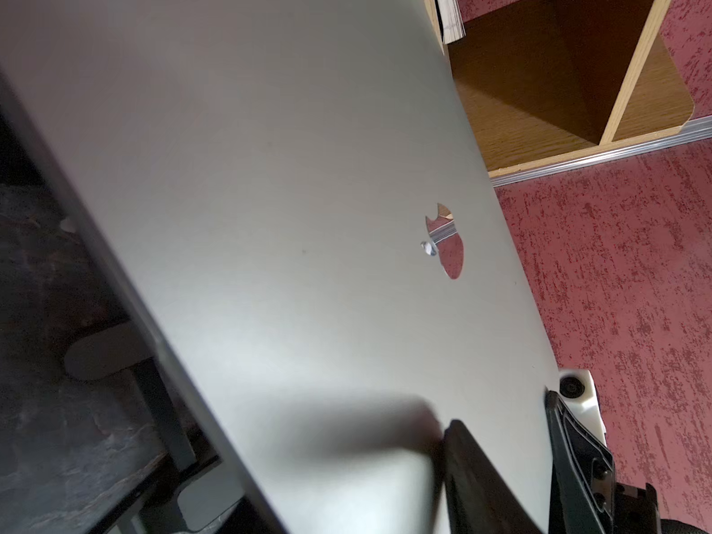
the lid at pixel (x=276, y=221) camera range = 6 cm
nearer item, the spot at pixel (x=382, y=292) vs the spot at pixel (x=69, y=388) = the spot at pixel (x=382, y=292)
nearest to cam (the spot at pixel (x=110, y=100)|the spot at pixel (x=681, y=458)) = the spot at pixel (x=110, y=100)
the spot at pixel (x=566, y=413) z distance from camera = 21 cm
